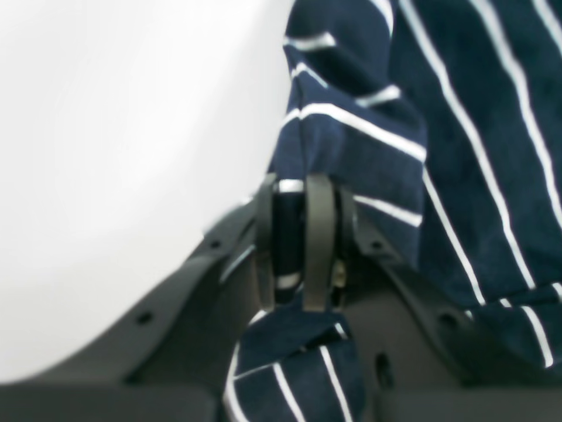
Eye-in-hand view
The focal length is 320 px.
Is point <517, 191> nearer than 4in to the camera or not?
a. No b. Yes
a
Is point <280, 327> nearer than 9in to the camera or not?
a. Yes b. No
a
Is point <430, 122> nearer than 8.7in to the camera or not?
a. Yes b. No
a
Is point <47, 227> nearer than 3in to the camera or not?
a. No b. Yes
a
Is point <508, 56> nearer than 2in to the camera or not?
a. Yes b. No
b
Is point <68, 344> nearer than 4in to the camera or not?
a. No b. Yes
a
